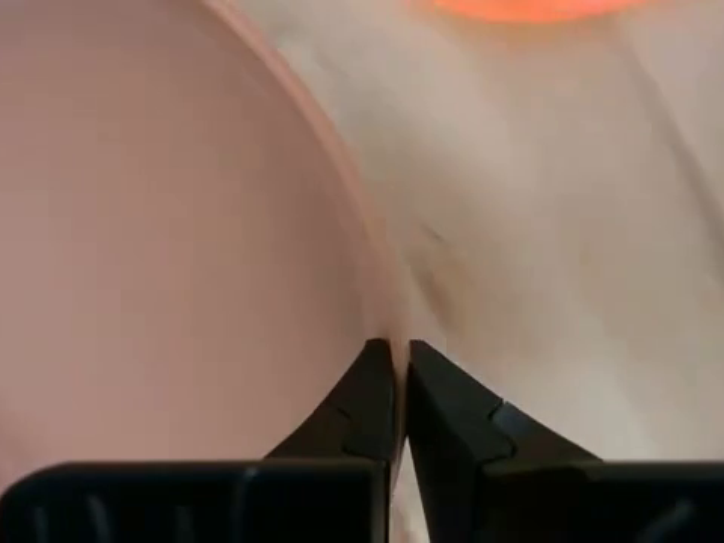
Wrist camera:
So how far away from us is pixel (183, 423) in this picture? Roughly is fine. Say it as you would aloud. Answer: Fourteen centimetres
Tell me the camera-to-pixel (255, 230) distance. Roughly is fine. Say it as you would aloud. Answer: Twelve centimetres
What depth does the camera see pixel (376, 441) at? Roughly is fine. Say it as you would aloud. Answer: Six centimetres
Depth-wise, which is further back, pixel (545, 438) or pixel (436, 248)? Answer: Pixel (436, 248)
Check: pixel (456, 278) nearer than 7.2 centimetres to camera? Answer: No
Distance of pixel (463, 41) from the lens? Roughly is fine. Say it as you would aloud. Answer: Sixteen centimetres
